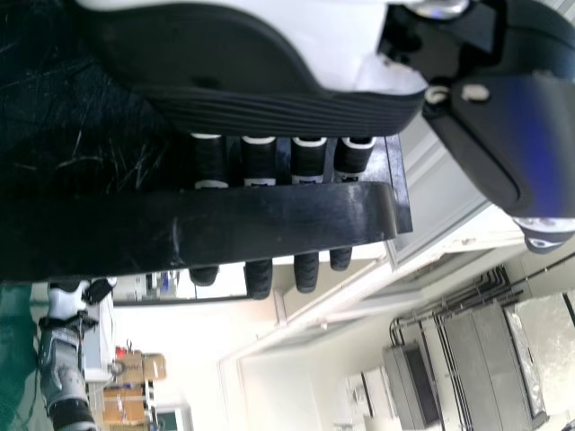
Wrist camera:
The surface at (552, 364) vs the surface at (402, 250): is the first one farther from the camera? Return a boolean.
true
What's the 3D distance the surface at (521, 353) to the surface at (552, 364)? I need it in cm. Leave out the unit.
26
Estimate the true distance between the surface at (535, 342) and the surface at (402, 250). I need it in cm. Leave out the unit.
190
